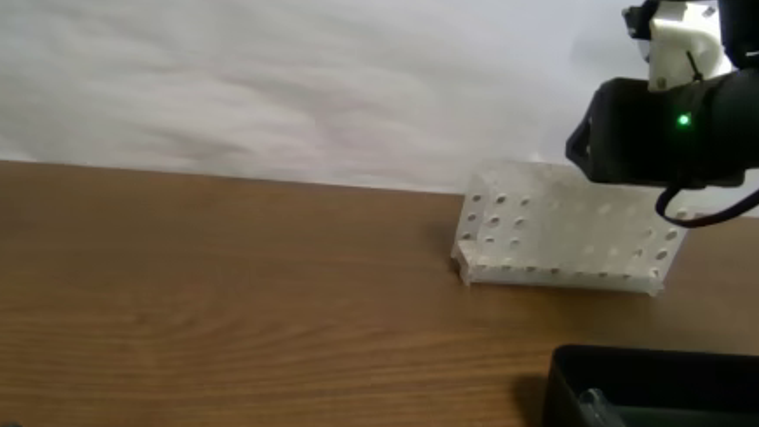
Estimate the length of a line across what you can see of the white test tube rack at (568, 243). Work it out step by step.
Real span ≈ 18.7 cm
Edge pixels: (458, 221), (684, 234)
Span in the image = √((684 − 458)² + (234 − 221)²) = 226 px
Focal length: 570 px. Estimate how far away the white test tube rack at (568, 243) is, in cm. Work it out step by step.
Depth = focal length × real span ÷ span in the image = 570 × 18.7 ÷ 226 = 47.2 cm
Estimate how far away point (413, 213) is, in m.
0.594
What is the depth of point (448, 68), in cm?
57.6
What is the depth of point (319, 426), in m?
0.331
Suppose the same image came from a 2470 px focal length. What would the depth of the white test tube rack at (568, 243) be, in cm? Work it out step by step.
Depth = focal length × real span ÷ span in the image = 2470 × 18.7 ÷ 226 = 204.4 cm
